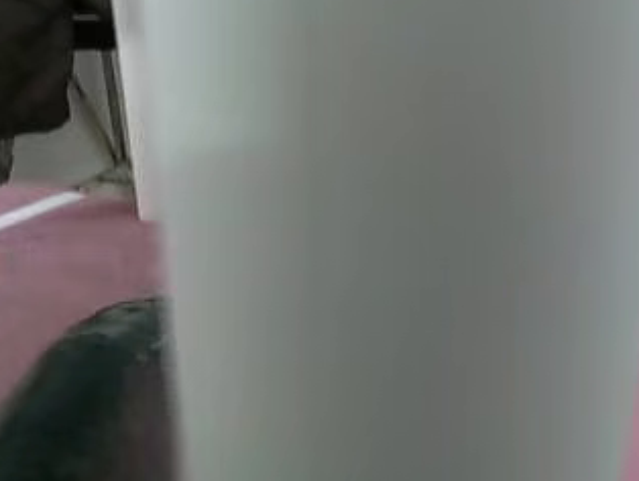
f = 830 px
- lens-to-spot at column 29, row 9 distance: 33.6 inches
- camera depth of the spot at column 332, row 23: 2.3 inches
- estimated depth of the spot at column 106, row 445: 2.7 inches
